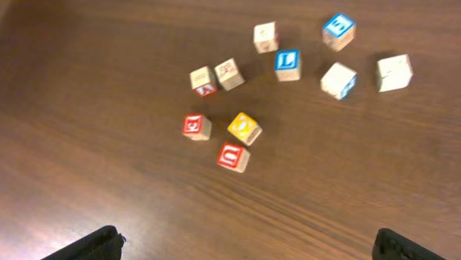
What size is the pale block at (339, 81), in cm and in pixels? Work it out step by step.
True size ≈ 3.8 cm
Endpoints: (327, 73), (351, 88)
Size in the image = √((351 - 327)² + (88 - 73)²) = 28 px
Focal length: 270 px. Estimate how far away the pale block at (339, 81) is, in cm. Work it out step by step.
Depth = focal length · true size / size in the image = 270 · 3.8 / 28 = 36.6 cm
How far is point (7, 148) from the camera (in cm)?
56.3
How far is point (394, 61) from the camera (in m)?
0.321
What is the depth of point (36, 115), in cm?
56.6
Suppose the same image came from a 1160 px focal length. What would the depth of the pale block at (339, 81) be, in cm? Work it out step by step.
Depth = focal length · true size / size in the image = 1160 · 3.8 / 28 = 157.4 cm
